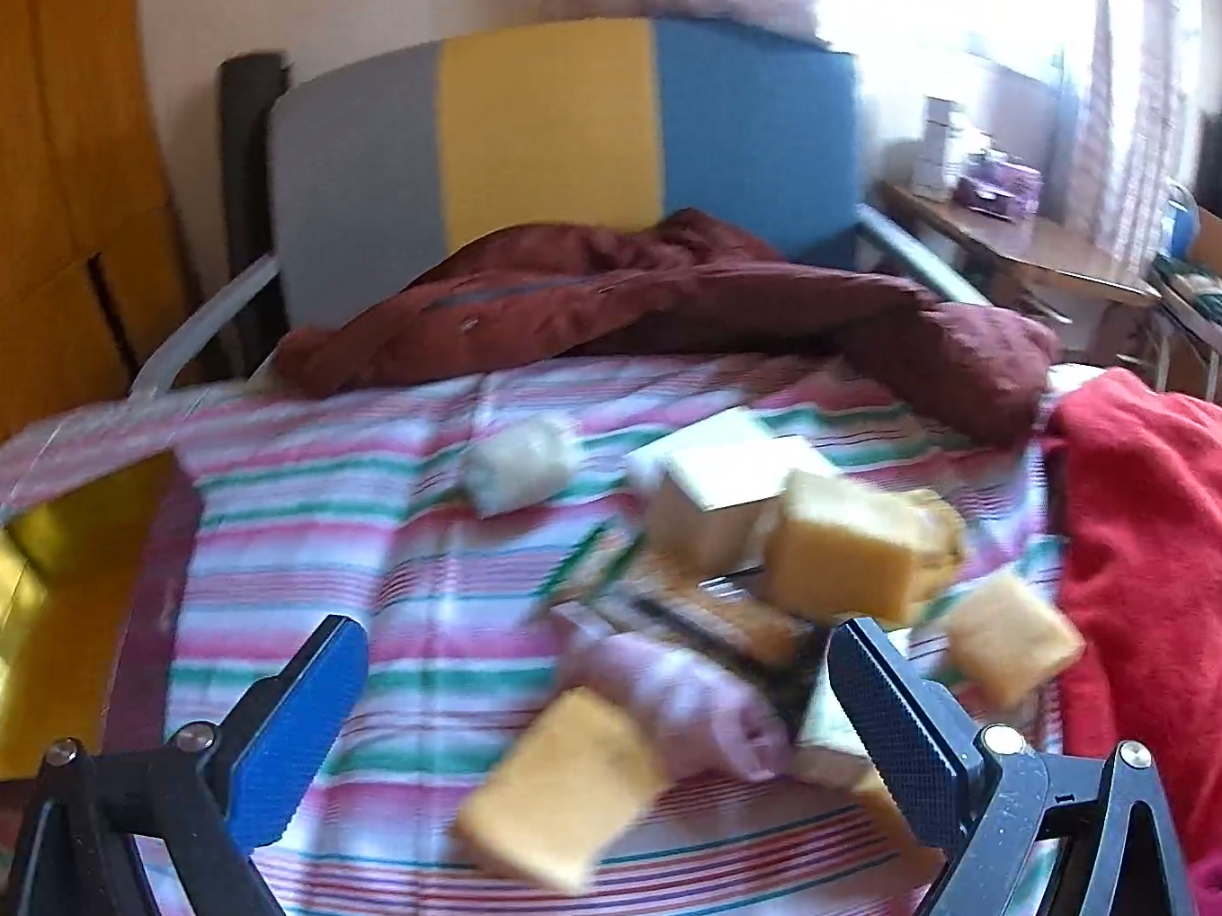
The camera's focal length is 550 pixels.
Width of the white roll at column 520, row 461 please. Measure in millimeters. Close to 53 millimeters.
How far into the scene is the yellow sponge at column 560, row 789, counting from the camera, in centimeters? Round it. 17 centimeters or so.
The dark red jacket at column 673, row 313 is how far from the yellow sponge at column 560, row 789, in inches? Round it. ~15 inches
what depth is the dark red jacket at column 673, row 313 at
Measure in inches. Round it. Around 18 inches.
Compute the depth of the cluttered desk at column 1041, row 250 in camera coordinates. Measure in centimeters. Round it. Maybe 76 centimeters.
